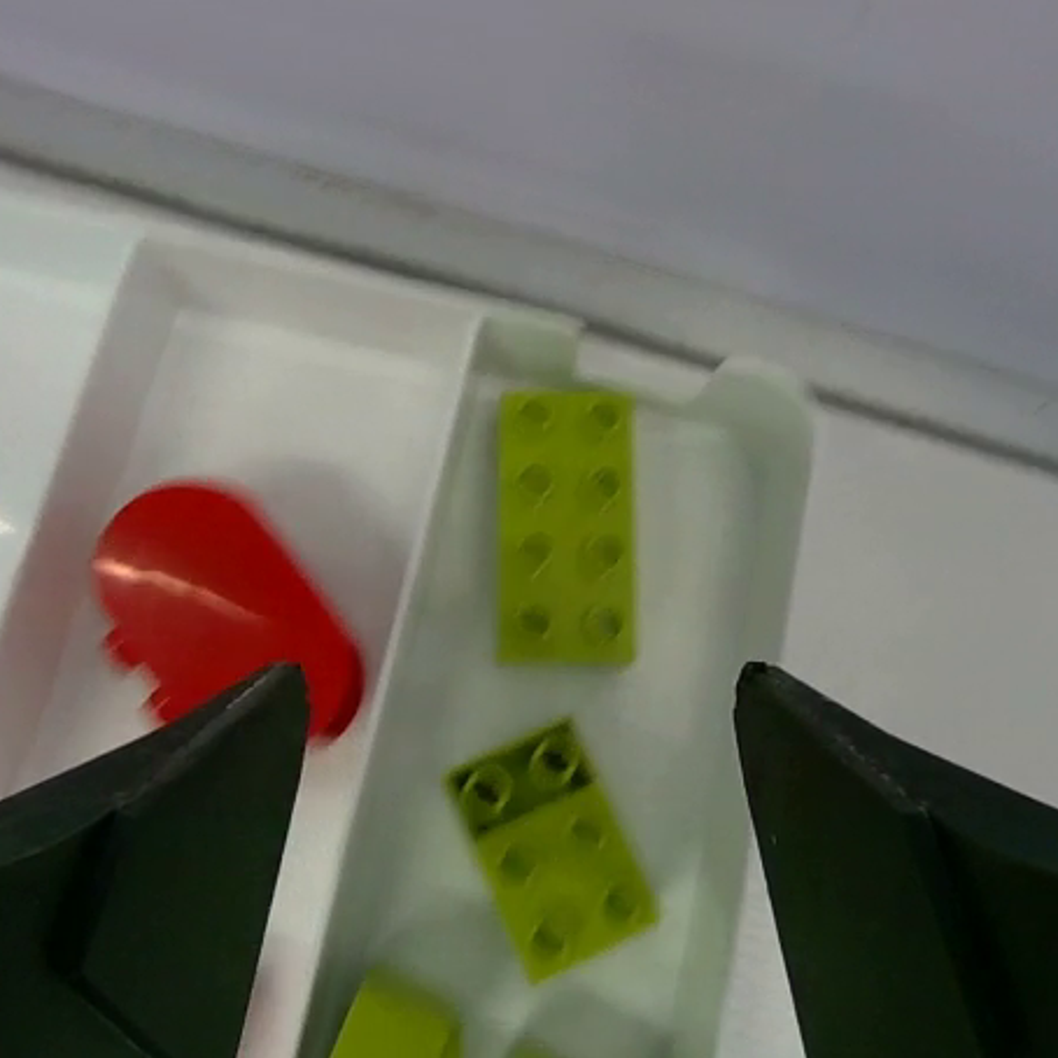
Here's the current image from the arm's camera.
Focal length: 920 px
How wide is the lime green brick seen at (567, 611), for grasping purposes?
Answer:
0.030 m
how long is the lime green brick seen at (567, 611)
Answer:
0.061 m
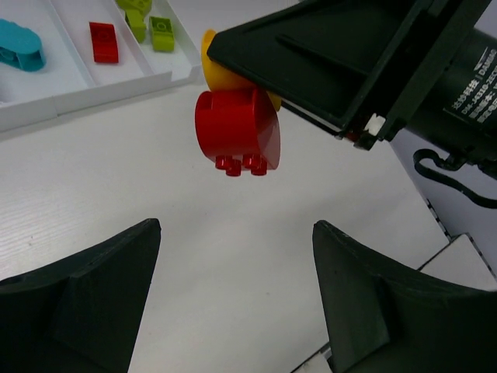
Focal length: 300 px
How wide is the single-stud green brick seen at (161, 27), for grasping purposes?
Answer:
0.031 m
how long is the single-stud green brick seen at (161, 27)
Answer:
0.054 m
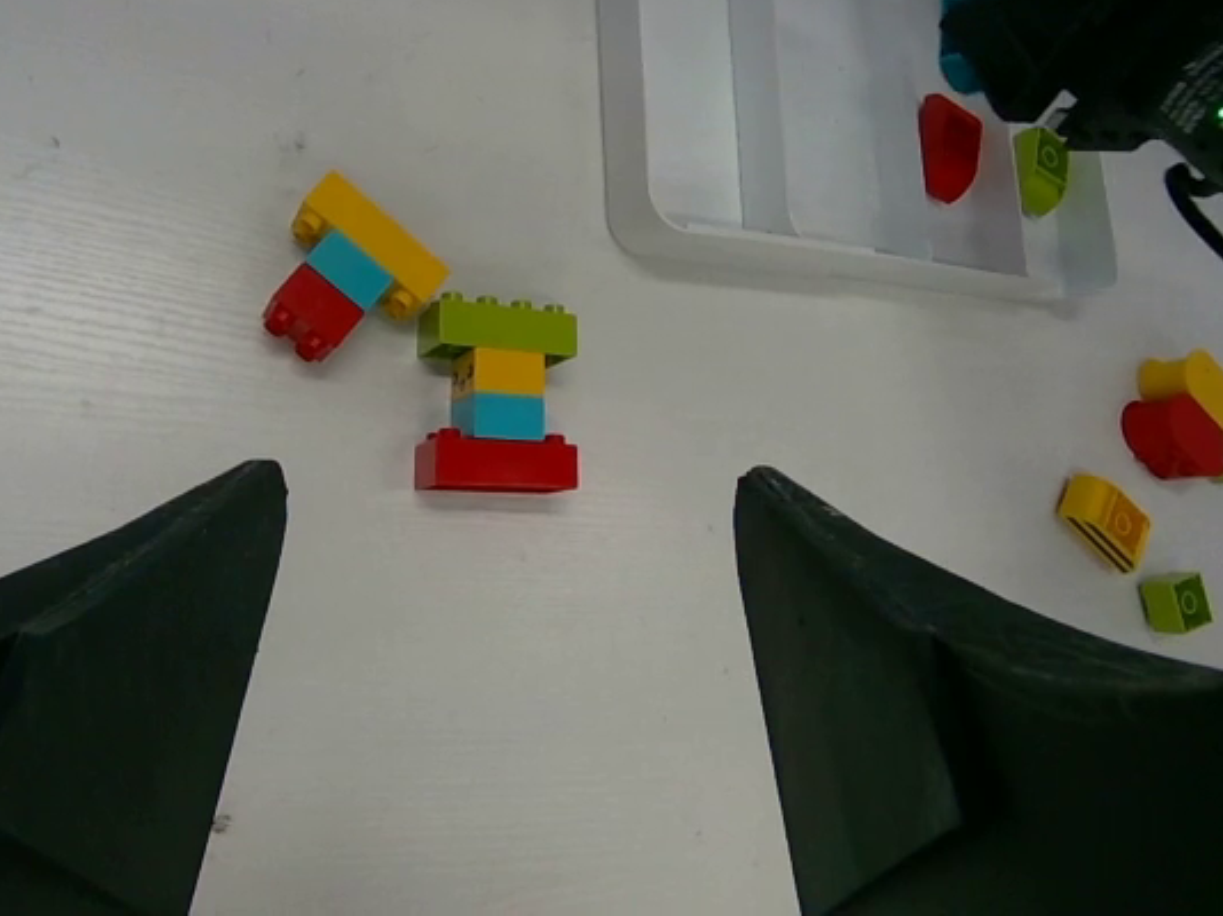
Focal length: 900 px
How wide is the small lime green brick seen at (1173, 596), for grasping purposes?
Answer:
0.037 m
